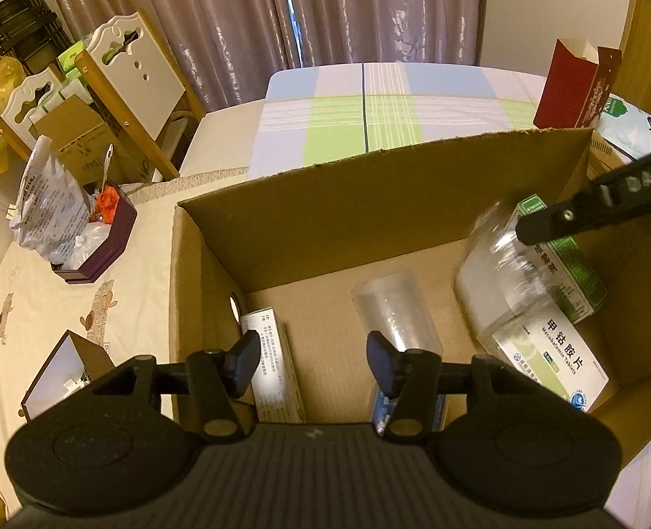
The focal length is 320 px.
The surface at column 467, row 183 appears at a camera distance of 210 millimetres.
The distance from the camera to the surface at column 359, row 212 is 215 millimetres.
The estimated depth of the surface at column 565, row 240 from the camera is 208 millimetres.
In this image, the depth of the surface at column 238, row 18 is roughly 983 millimetres.
